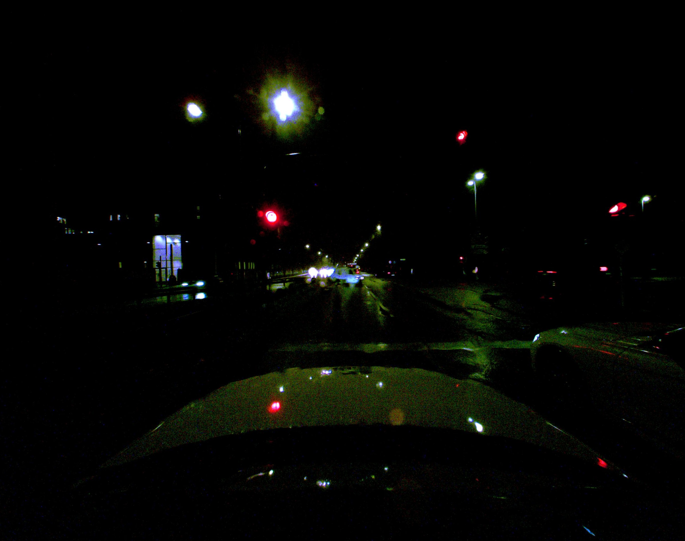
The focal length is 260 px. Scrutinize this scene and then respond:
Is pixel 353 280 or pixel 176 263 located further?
pixel 176 263

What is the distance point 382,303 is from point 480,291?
792cm

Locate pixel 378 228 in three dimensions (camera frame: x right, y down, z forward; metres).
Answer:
(8.05, -9.06, 55.92)

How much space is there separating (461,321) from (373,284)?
16.8 metres

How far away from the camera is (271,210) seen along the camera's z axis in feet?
29.3

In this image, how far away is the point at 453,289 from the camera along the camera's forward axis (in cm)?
1679

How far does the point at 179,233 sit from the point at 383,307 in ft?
145

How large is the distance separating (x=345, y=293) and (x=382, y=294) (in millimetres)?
8411

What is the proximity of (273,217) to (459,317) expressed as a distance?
6.94m

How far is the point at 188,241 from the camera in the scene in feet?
141

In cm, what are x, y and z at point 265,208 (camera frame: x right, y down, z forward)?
(-269, -213, 905)

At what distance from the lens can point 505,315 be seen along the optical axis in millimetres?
7915

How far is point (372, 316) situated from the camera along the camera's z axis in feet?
28.1

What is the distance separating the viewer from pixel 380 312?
29.5 feet

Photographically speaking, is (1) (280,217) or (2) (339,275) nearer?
(1) (280,217)

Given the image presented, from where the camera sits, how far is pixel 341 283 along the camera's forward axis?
952 inches

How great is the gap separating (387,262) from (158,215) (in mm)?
41778

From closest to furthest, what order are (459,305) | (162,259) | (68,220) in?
(68,220), (459,305), (162,259)

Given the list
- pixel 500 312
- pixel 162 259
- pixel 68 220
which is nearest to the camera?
pixel 68 220

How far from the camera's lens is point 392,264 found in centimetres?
5251

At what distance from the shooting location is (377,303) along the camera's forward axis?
11449 millimetres

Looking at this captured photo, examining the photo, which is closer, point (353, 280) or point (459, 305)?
point (459, 305)

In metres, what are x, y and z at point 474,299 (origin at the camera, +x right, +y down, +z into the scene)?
(6.40, 1.36, 12.27)
